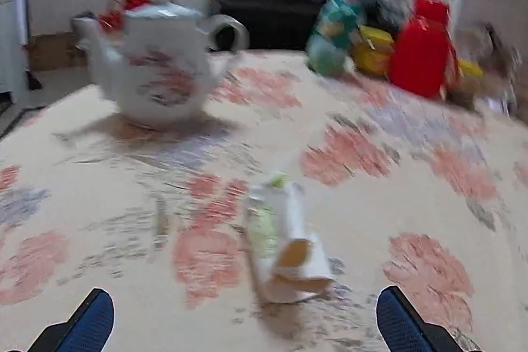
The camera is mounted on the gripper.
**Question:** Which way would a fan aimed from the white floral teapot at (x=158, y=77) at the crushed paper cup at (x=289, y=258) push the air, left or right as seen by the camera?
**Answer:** right

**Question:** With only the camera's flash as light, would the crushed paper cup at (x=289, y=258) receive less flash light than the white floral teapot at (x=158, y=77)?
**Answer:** no

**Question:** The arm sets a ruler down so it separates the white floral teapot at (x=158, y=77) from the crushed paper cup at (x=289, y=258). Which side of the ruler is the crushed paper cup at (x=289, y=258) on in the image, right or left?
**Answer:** right

